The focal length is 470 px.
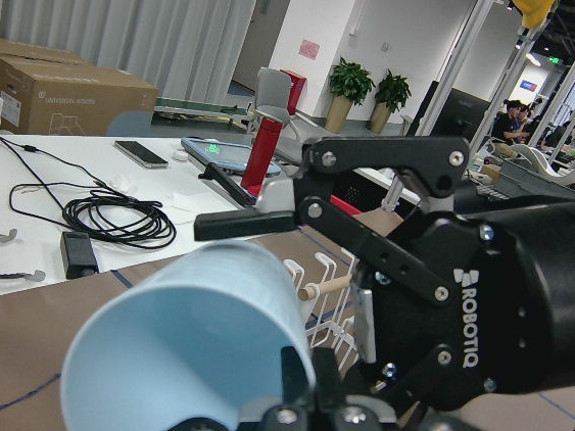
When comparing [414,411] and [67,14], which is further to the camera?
[67,14]

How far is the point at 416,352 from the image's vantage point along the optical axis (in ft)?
0.626

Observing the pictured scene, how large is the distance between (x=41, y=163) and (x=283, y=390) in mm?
1147

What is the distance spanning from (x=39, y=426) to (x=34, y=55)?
122.47 inches

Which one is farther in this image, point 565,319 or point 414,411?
point 414,411

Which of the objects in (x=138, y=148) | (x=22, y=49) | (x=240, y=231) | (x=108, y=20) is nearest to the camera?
(x=240, y=231)

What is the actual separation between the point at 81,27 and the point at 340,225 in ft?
12.807

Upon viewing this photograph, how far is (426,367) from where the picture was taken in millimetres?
185

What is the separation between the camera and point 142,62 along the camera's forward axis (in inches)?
157.63

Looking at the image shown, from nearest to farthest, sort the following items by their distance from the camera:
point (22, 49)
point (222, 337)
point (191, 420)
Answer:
point (191, 420) → point (222, 337) → point (22, 49)

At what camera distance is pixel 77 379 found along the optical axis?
143 millimetres

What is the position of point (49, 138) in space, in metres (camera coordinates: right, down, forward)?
(-0.637, -0.207, 1.252)

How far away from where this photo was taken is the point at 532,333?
17.4cm

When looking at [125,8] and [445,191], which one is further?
[125,8]

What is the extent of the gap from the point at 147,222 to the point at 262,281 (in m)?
0.913

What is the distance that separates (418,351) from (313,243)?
87.0 cm

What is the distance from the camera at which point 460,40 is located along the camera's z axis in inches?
49.02

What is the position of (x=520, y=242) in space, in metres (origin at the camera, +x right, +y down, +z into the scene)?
(0.087, 0.010, 0.179)

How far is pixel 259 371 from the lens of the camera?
7.58 inches

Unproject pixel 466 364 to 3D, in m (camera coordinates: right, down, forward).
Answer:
(0.072, 0.060, 0.194)

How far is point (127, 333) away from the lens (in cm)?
16.1

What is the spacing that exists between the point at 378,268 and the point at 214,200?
111.2cm

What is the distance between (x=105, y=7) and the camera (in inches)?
139.38
